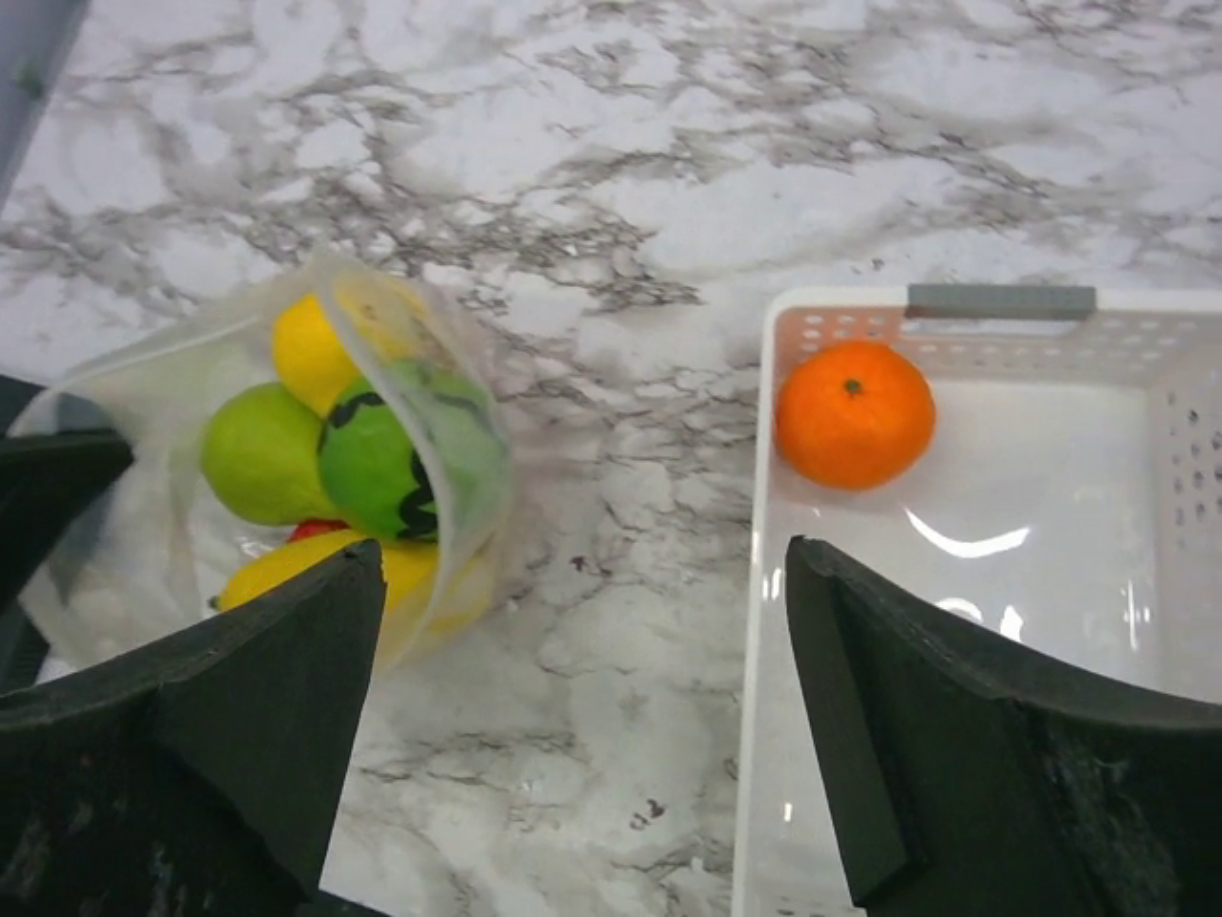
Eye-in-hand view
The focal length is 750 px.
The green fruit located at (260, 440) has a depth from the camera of 36.0 centimeters.
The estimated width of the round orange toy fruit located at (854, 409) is 7.2 centimeters.
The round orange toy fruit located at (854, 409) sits 34.4 centimeters from the camera.
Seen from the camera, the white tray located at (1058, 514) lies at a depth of 38.3 centimeters.
